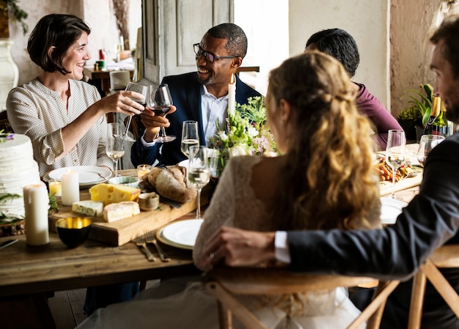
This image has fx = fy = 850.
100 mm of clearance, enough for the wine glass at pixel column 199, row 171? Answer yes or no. yes
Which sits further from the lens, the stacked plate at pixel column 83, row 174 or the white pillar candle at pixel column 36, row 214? the stacked plate
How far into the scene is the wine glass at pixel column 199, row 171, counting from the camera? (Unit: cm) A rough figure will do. 243 cm
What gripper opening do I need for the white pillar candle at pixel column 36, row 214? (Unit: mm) 58 mm
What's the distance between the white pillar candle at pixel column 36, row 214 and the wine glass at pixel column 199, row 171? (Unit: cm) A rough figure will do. 47 cm
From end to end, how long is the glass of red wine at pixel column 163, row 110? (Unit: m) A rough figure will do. 0.21 m
